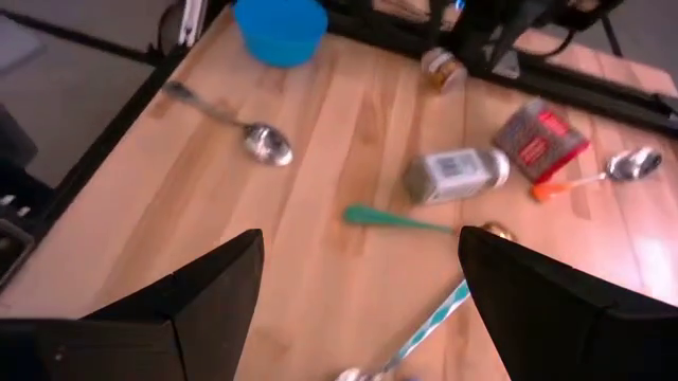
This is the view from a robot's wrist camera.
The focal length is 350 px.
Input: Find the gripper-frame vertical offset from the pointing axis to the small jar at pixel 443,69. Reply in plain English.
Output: The up/down move of the end effector in its own frame that lines it up with the small jar at pixel 443,69 is 4 centimeters up.
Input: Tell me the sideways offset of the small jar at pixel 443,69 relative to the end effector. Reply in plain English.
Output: For the fingers to line up with the small jar at pixel 443,69, the hand should shift 13 centimeters right.
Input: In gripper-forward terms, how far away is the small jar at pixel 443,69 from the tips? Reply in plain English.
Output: In the gripper's forward direction, the gap from the tips to the small jar at pixel 443,69 measures 40 centimeters.
